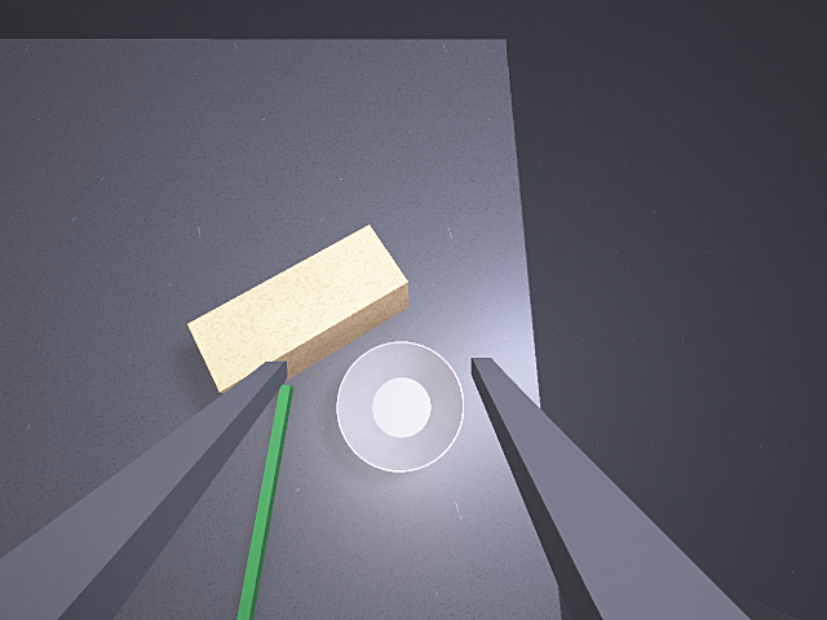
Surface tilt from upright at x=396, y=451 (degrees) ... 40
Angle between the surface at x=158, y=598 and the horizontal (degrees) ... 0
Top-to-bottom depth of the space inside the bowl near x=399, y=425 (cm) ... 4
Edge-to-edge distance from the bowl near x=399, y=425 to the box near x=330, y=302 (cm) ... 3
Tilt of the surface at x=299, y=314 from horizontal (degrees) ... 0
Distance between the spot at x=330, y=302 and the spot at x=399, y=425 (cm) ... 16
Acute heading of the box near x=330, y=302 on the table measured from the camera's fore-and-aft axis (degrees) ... 58
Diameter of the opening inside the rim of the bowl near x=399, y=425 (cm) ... 13
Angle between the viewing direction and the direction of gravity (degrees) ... 19
